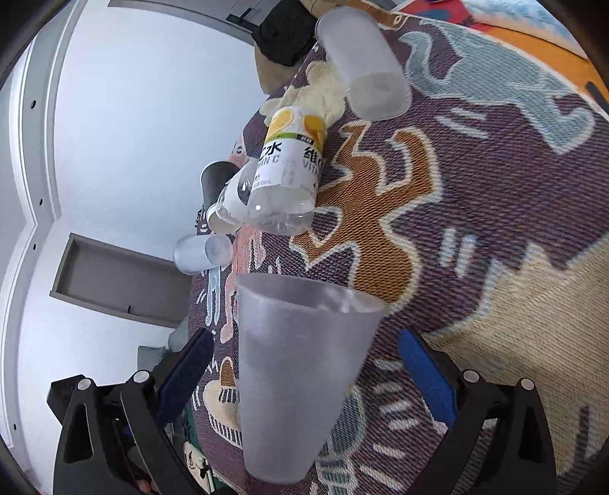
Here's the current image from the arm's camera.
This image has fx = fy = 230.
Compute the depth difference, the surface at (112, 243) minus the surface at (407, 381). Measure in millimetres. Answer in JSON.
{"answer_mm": 2002}
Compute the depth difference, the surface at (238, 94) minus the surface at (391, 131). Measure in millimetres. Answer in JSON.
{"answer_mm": 1119}
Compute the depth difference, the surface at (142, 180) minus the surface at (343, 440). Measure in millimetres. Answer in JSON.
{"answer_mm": 1513}
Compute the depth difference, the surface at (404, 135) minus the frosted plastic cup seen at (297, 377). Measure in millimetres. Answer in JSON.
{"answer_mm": 57}
